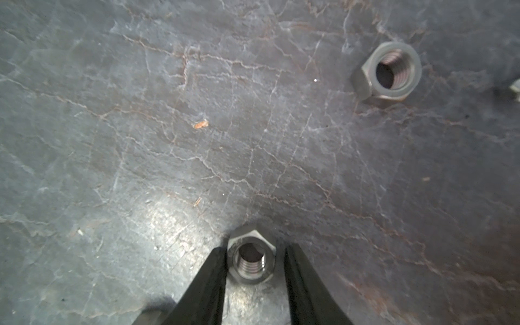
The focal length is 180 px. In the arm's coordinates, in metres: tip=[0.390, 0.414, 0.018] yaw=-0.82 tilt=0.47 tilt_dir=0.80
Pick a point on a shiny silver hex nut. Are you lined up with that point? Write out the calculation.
Shiny silver hex nut: at (387, 77)
Where the gripper would land: (257, 262)
Offset right in the picture ≈ 0.066 m
Offset up in the picture ≈ 0.090 m
Picture right, in the arm's axes = (cos(yaw), sin(yaw)) = (cos(-0.82), sin(-0.82)) = (0.682, -0.731)
Picture up, in the arm's axes = (-sin(yaw), cos(yaw)) = (0.731, 0.682)
Move = offset right × picture right + offset up × picture up = 0.066 × (0.682, -0.731) + 0.090 × (0.731, 0.682) = (0.111, 0.013) m
Target = tip + move = (0.390, 0.414) + (0.111, 0.013) = (0.501, 0.427) m
Length of the move = √(0.111² + 0.013²) = 0.112 m
Lined up (within 0.02 m)? 0.112 ≥ 0.02, so no
